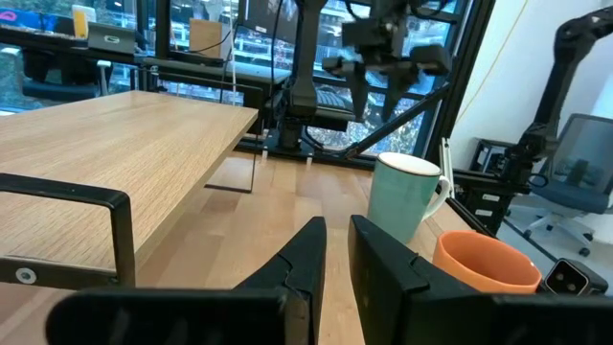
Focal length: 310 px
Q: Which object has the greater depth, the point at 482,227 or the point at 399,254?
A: point at 482,227
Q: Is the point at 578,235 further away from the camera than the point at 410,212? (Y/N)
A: Y
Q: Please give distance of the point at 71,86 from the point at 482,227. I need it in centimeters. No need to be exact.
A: 330
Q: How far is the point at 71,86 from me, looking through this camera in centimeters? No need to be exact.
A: 267
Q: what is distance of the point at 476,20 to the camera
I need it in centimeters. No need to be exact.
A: 66
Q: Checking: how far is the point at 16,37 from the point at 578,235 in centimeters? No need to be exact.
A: 463
